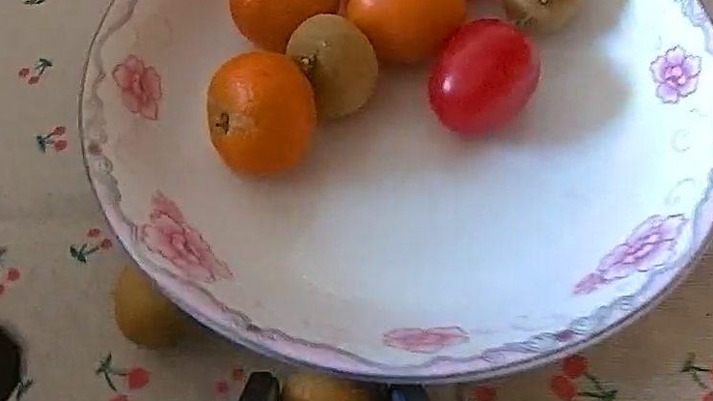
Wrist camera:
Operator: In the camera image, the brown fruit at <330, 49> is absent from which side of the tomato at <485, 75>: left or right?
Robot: right
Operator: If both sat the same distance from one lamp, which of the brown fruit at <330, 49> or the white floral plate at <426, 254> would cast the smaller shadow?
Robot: the brown fruit
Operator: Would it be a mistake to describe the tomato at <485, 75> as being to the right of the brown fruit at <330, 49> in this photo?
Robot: no
